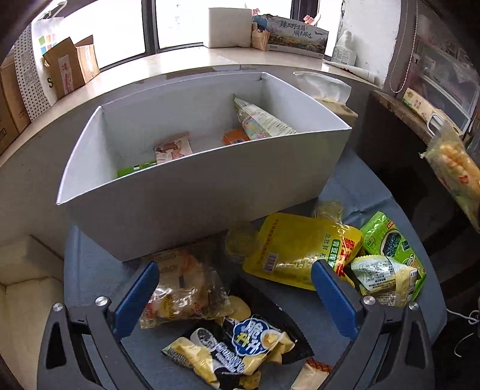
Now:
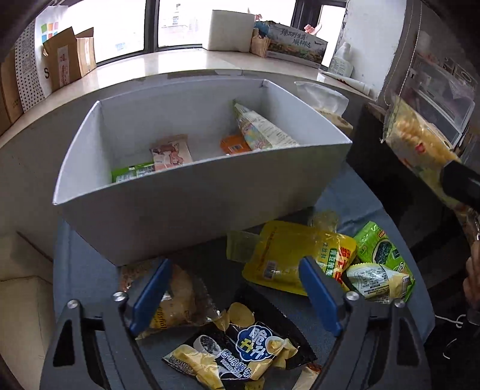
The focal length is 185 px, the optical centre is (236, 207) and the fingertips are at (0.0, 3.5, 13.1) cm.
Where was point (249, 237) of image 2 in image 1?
[250, 230]
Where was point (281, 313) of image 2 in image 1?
[276, 306]
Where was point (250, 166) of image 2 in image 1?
[249, 156]
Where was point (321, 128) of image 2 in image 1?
[320, 117]
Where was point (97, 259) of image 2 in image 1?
[105, 257]
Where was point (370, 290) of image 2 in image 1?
[375, 284]
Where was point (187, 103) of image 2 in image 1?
[187, 101]
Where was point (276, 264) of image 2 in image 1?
[276, 257]
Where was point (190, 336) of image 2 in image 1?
[189, 329]
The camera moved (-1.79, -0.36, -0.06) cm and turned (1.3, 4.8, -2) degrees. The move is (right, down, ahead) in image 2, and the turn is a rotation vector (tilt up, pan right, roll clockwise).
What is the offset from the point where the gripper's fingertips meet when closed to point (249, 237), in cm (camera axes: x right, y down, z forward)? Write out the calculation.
In image 1: (250, 230)
Lens distortion: small
Without the rotation = (250, 230) rotated by (-1.3, -4.8, 2) degrees = (234, 234)
Shift in x = 234 - 249 = -15 px
Pixels from centre = 234 - 236 = -2 px
Depth = (focal length · move right - pixels from centre · move ahead) / shift = (185 · (-1.79) - (-2) · (-0.06)) / (-15) = (-331.15 - 0.12) / (-15) = -331.27 / (-15) = 22.1 cm
Right of the camera = (x - centre x) · depth / focal length = (249 - 236) · 22.1 / 185 = 1.6 cm
Down from the camera = (y - centre y) · depth / focal length = (237 - 207) · 22.1 / 185 = 3.6 cm
Offset = (right, down, depth) - fingertips = (1.6, 3.6, 22.1) - (0.0, 3.5, 13.1) = (1.6, 0.1, 9.0) cm
If I closed now, would that point be between the fingertips? no
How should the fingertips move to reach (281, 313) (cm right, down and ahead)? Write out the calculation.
In image 1: (276, 306)
Lens distortion: too large to triangulate
Estimated depth ≈ 14.4 cm
Right of the camera ≈ 4.0 cm
Down from the camera ≈ 9.6 cm
Offset = (right, down, depth) - fingertips = (4.0, 9.6, 14.4) - (0.0, 3.5, 13.1) = (4.0, 6.1, 1.3) cm
If I closed now, would that point be between the fingertips? no
